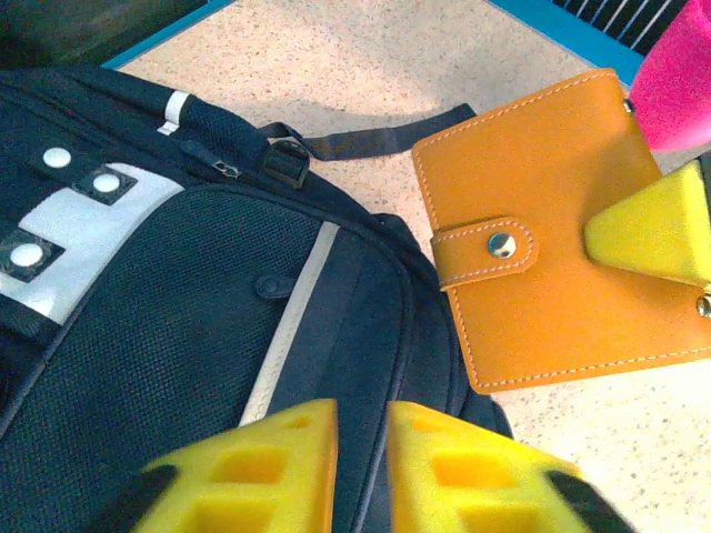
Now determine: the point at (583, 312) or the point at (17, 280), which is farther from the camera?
The point at (17, 280).
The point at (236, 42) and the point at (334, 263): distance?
About 12.7 in.
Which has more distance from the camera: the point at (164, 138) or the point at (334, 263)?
The point at (164, 138).
